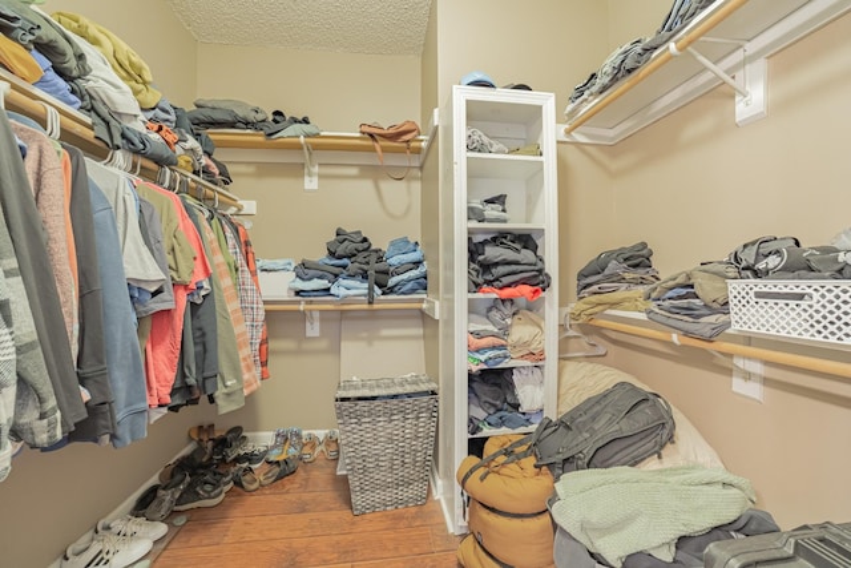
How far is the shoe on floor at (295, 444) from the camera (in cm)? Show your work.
Edges: (297, 427), (294, 456)
Physical size: about 17.3 cm
Size in pixels = sqrt((297 - 294)^2 + (456 - 427)^2) = 29 px
Focal length: about 340 px
Depth = focal length * physical size / size in pixels = 340 * 17.3 / 29 = 202.8 cm
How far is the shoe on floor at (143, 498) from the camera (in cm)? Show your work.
Edges: (155, 483), (135, 516)
Physical size: about 16.9 cm
Size in pixels = sqrt((155 - 135)^2 + (516 - 483)^2) = 39 px
Depth = focal length * physical size / size in pixels = 340 * 16.9 / 39 = 147.3 cm
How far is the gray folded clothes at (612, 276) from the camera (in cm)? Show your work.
Edges: (576, 287), (658, 273)
Physical size: about 33.1 cm
Size in pixels = sqrt((658 - 576)^2 + (287 - 273)^2) = 83 px
Depth = focal length * physical size / size in pixels = 340 * 33.1 / 83 = 135.6 cm
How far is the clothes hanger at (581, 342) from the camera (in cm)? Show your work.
Edges: (559, 349), (607, 349)
Physical size: about 24.4 cm
Size in pixels = 607 - 559 = 48 px
Depth = focal length * physical size / size in pixels = 340 * 24.4 / 48 = 172.8 cm
